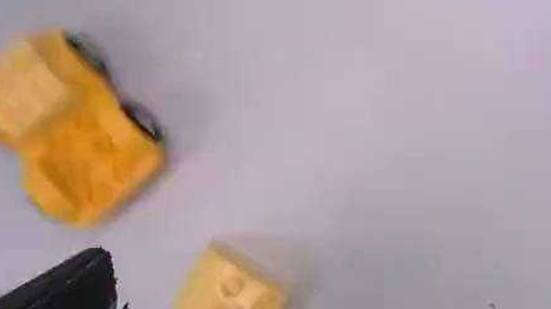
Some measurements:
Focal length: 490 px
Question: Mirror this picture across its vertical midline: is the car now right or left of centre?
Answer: right

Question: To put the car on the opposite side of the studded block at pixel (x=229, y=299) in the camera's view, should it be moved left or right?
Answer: right

